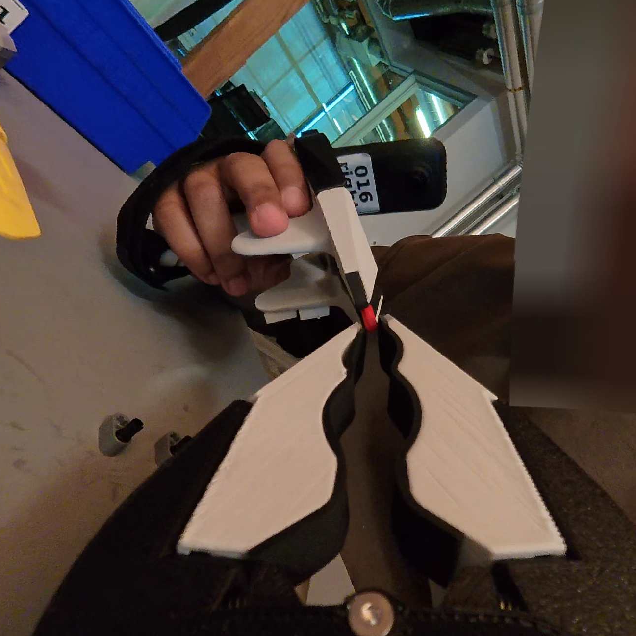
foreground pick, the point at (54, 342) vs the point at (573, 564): the point at (573, 564)
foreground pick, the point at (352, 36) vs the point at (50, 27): the point at (50, 27)
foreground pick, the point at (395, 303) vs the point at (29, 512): the point at (29, 512)
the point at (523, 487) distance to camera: 6.6 cm
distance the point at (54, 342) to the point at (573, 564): 19.8 cm
